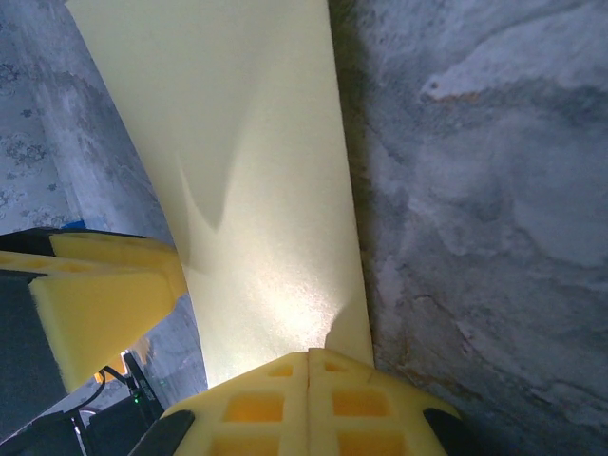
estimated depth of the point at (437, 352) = 0.063 m
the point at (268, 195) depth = 0.087 m
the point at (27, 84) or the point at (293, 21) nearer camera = The point at (293, 21)
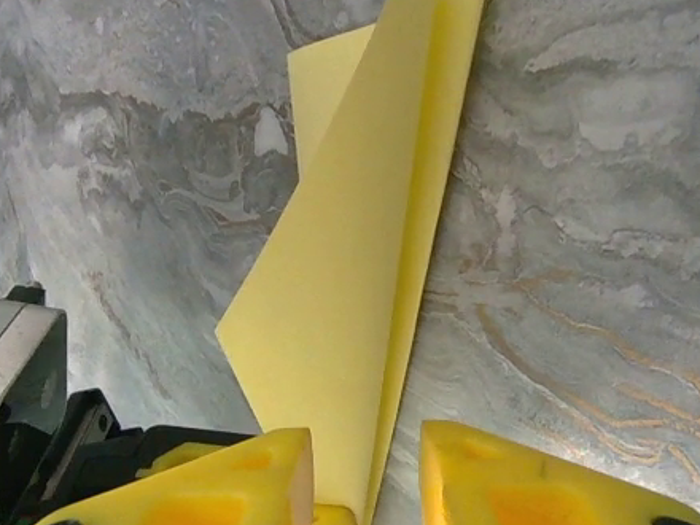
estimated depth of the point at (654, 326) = 0.127 m
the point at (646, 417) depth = 0.131 m
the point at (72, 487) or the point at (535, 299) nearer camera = The point at (535, 299)
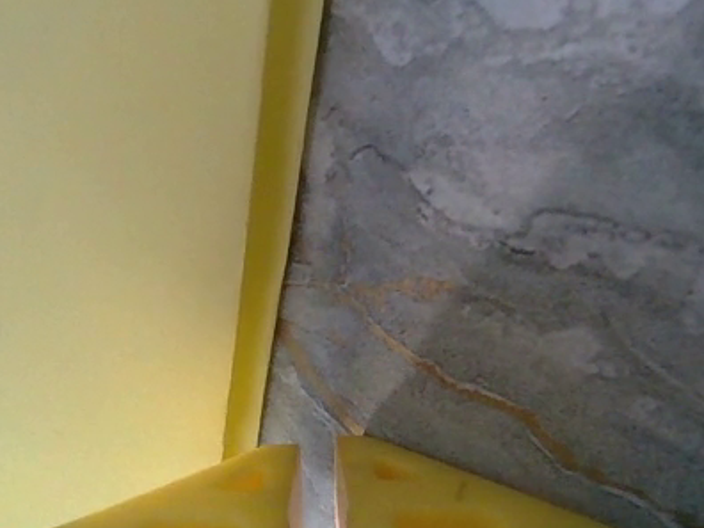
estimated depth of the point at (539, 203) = 0.067 m
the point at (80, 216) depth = 0.098 m
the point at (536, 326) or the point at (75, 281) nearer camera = The point at (536, 326)
